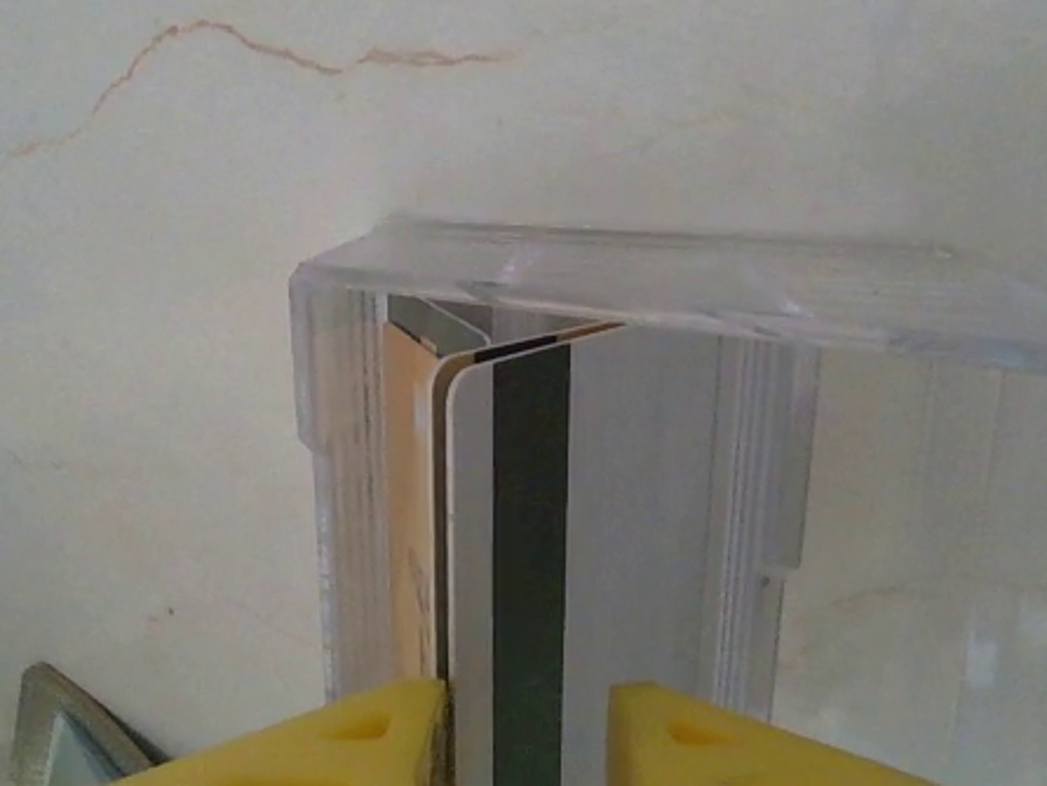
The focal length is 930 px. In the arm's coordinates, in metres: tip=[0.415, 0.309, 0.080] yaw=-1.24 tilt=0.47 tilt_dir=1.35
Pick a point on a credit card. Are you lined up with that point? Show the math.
Credit card: pixel (529, 510)
Where the gripper would land: (562, 681)
Error right in the picture: about -0.003 m
Error up in the picture: about 0.020 m
Picture right, in the arm's axes = (cos(yaw), sin(yaw)) = (cos(-1.24), sin(-1.24)) = (0.325, -0.946)
Picture up, in the arm's axes = (-sin(yaw), cos(yaw)) = (0.946, 0.325)
Move = error right * picture right + error up * picture up = -0.003 * (0.325, -0.946) + 0.020 * (0.946, 0.325) = (0.018, 0.009) m
New position = tip + move = (0.415, 0.309) + (0.018, 0.009) = (0.433, 0.318) m
Length of the move = sqrt(0.018^2 + 0.009^2) = 0.02012 m
Lined up (within 0.02 m)? 0.02012 >= 0.02, so no
